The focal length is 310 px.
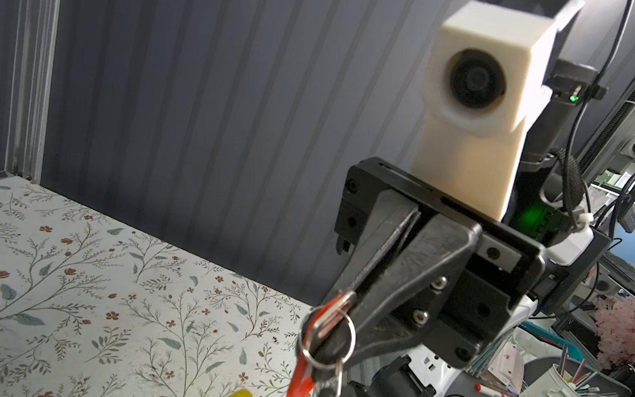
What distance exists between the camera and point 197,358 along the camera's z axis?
463 millimetres

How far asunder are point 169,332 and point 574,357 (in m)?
1.211

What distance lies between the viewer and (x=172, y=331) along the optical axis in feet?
1.591

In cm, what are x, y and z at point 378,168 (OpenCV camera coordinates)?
(3.4, -1.5, 17.1)

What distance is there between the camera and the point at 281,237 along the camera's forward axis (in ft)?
2.290

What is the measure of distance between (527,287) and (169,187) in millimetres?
687

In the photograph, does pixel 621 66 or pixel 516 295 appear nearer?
pixel 516 295

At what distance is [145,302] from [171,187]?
252 millimetres

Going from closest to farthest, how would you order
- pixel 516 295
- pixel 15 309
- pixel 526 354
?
pixel 516 295 → pixel 15 309 → pixel 526 354

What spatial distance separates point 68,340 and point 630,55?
3.240 feet

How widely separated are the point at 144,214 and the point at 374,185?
68.3cm

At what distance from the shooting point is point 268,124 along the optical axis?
63.0 cm

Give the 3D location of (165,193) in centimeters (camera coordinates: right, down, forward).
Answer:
(-32.3, -0.6, 69.0)

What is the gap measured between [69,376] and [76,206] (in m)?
0.365

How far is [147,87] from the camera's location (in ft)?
2.069

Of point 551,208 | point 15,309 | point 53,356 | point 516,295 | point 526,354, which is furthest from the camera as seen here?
point 526,354

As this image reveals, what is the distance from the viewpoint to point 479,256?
0.146 meters

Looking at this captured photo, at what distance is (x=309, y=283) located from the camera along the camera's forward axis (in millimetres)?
728

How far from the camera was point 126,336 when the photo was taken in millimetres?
446

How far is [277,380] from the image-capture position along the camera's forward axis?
484 mm

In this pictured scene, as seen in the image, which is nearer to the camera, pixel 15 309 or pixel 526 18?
pixel 526 18

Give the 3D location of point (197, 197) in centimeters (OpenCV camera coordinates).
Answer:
(-25.5, 0.1, 68.7)

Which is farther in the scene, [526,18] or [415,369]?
[415,369]
